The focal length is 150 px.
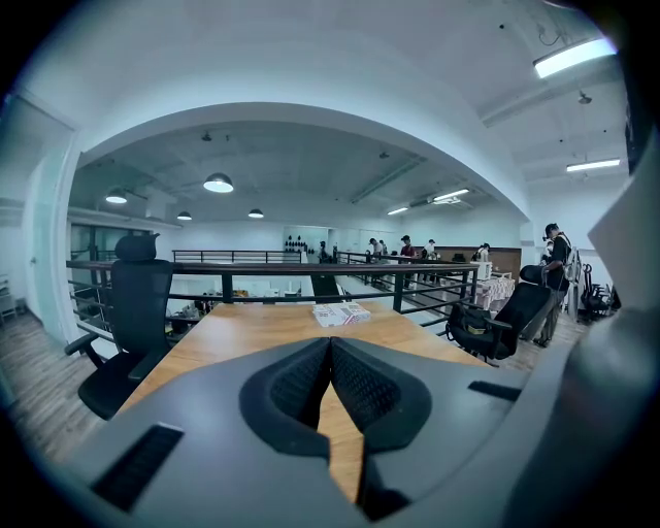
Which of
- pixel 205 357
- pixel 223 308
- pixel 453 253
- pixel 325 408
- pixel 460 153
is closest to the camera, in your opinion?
pixel 325 408

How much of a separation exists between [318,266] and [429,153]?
6.146 feet

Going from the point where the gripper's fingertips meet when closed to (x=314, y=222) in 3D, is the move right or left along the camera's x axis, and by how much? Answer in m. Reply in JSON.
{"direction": "left", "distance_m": 0.701}

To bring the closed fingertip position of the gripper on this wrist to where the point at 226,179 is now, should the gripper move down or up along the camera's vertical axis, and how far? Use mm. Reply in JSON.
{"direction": "up", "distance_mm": 1645}

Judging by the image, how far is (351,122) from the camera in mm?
1170

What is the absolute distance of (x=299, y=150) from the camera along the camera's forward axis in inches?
144.30

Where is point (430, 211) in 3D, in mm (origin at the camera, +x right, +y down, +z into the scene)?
(4114, -2118, 5652)

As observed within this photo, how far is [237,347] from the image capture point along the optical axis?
46.3 centimetres

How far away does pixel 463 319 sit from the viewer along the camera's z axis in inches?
50.35

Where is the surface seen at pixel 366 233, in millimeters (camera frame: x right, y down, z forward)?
(1542, -1275, 6561)

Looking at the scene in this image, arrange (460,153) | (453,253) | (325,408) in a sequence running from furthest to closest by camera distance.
1. (453,253)
2. (460,153)
3. (325,408)

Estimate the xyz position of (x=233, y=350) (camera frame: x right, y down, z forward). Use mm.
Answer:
(-330, 296, 442)

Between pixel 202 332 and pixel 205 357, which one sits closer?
pixel 205 357

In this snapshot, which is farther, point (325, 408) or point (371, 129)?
point (371, 129)

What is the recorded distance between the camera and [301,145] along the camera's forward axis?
3.50 m

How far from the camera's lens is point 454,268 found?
147.1cm

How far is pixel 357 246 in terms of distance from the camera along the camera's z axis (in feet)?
21.57

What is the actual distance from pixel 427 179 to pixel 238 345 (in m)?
6.22

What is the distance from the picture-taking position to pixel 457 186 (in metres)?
4.24

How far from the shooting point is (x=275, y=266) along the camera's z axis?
1.00 metres

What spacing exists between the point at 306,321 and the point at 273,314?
191 millimetres

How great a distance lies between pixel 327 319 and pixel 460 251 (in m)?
6.14

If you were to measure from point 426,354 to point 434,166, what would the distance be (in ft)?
17.17

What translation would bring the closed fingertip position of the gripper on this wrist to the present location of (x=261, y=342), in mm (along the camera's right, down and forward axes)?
(-262, 240, 402)

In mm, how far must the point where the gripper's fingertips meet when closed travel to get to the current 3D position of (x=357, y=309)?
730

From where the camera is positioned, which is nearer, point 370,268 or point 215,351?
point 215,351

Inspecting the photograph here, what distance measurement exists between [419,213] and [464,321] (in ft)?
19.66
